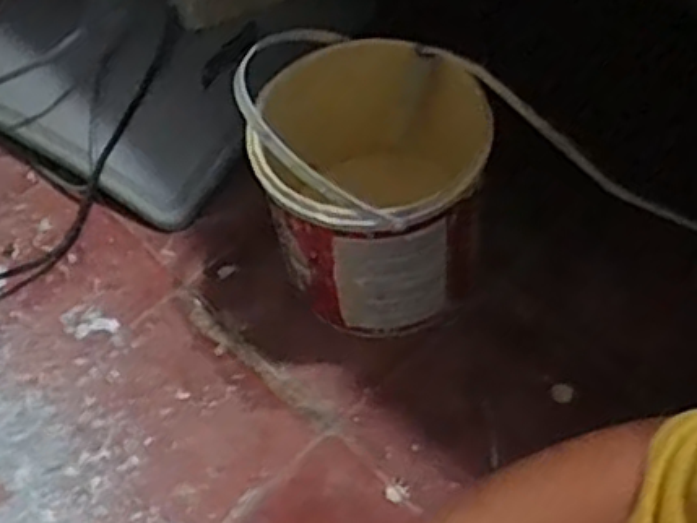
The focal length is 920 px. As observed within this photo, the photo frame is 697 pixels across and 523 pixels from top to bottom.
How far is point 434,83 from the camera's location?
0.736 metres

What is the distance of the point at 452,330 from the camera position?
796 mm

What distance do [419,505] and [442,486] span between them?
0.077 ft

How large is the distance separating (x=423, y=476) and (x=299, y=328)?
0.173m

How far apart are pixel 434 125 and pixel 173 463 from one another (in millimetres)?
355

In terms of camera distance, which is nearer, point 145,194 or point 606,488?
point 606,488

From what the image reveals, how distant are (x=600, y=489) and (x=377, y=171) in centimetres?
52.6

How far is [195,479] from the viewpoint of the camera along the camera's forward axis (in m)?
0.741

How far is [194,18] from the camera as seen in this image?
0.929 m

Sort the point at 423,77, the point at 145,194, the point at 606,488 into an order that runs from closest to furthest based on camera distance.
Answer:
the point at 606,488 < the point at 423,77 < the point at 145,194

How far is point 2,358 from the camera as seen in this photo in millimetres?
812

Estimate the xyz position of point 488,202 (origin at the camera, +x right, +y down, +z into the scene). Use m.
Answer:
(0.117, -0.050, 0.771)

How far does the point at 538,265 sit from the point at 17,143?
0.518 m

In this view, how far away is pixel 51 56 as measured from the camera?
36.37 inches

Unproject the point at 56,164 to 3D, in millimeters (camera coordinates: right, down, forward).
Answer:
(-285, -94, 904)

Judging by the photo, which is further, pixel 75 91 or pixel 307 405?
pixel 75 91

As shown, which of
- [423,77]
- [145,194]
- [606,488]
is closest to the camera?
[606,488]

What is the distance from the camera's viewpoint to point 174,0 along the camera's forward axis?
92.4 cm

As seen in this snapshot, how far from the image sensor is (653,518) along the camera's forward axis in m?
0.369

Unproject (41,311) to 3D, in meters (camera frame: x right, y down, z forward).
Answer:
(-0.277, 0.045, 0.834)

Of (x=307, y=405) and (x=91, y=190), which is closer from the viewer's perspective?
(x=307, y=405)

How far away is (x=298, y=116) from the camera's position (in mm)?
853

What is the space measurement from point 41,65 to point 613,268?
583 millimetres
